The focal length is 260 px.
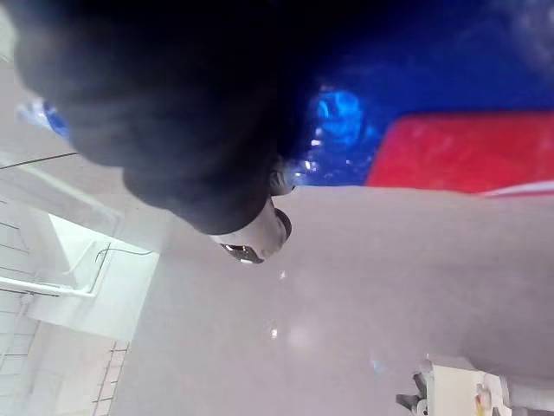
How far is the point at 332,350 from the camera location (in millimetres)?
1339

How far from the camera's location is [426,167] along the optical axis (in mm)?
66

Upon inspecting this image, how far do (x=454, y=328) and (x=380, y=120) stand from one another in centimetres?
151.5

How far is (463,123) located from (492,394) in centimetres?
109.2

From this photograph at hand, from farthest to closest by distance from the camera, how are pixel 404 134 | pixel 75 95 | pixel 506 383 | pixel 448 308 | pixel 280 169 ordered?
pixel 448 308, pixel 506 383, pixel 280 169, pixel 404 134, pixel 75 95

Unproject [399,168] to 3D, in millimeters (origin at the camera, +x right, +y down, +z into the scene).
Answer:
(36, -14, 73)

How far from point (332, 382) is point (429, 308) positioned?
59.9 cm

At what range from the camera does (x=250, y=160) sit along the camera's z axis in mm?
67

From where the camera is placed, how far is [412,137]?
0.063m

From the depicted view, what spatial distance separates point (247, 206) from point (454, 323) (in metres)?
1.514

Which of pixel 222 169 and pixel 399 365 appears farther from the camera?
pixel 399 365

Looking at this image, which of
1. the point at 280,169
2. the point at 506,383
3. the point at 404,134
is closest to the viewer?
the point at 404,134

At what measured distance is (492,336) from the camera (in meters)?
1.155

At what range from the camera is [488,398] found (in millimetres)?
781

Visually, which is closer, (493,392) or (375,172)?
(375,172)

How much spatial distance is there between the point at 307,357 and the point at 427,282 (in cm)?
70.8

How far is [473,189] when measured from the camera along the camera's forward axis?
0.073 metres

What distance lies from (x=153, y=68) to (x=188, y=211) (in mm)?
38

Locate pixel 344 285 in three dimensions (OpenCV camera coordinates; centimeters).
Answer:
(39.9, 36.4, 139.1)

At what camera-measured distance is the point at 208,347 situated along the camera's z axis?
145.6cm

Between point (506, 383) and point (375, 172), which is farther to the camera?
point (506, 383)

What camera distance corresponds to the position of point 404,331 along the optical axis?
127.6 centimetres

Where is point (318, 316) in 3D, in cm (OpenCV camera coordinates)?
(26.1, 53.1, 139.2)
